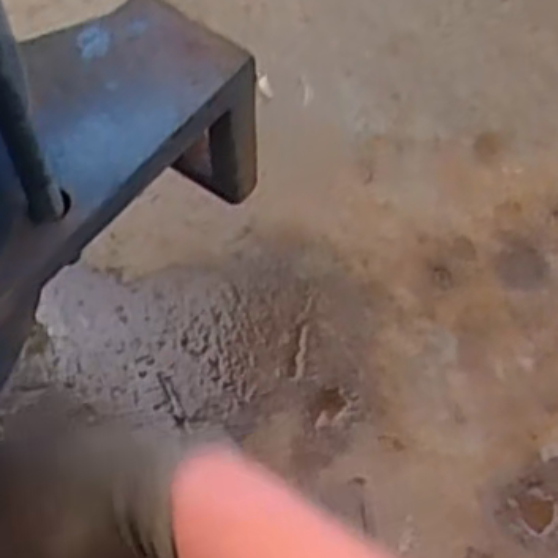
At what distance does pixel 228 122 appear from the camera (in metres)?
0.54

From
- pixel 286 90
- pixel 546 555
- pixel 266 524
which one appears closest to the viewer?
pixel 266 524

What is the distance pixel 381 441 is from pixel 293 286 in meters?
0.18

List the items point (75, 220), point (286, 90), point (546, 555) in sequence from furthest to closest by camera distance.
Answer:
point (286, 90), point (546, 555), point (75, 220)

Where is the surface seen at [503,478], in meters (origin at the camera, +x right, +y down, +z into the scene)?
(0.197, 0.175, 0.807)

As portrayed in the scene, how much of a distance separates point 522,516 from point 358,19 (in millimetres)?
585

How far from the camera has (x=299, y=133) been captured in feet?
3.29

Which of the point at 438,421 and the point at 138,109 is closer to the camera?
the point at 138,109

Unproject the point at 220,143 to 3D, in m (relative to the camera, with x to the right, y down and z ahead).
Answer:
(-0.034, -0.078, 0.560)

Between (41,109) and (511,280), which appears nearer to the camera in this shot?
(41,109)

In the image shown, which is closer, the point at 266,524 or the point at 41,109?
the point at 266,524

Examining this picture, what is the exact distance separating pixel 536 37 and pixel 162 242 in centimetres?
49.4

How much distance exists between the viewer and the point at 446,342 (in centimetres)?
87.2

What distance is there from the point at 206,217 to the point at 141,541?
0.58 m

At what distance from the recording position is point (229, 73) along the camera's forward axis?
0.51m

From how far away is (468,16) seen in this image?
1.10 m

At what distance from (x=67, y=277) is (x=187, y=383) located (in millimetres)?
157

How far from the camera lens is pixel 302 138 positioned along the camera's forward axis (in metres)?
1.00

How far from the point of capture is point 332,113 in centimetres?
101.3

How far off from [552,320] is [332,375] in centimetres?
21.8

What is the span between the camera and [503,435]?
830 mm

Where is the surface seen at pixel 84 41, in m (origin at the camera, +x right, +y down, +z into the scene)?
(-0.105, -0.126, 0.525)

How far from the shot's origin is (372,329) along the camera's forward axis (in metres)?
0.87
